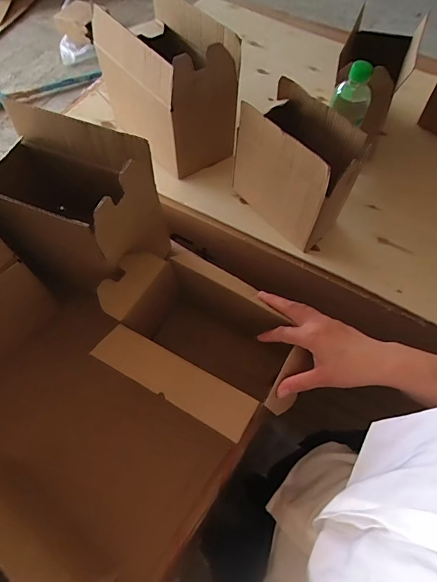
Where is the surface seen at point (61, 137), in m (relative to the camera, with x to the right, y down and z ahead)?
(-0.216, -0.212, 0.531)

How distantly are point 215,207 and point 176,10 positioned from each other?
0.328m

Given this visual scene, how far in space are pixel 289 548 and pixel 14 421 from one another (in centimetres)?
37.8

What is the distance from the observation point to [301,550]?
1.258 feet

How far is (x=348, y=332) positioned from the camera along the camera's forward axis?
1.407 ft

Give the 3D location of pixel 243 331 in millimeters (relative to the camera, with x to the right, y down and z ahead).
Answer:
(36, 59, 562)

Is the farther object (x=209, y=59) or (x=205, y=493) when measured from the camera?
(x=209, y=59)

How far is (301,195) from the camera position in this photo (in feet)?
1.976

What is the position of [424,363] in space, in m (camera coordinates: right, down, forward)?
(0.215, 0.076, 0.403)

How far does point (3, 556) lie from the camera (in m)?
0.323

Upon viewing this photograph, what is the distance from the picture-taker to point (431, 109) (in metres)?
0.813

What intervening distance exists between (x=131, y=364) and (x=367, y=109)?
0.576 metres

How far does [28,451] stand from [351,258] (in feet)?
1.874

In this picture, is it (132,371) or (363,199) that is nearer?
(132,371)

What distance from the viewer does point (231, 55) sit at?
0.626 metres

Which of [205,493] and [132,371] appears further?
[205,493]

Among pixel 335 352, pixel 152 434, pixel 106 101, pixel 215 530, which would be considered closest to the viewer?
pixel 335 352

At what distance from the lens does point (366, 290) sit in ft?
2.102

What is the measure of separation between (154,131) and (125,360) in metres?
0.463

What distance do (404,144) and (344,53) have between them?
0.842 feet

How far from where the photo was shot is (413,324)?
0.627 metres

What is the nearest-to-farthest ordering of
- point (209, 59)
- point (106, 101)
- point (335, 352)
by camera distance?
point (335, 352), point (209, 59), point (106, 101)

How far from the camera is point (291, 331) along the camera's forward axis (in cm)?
44.1
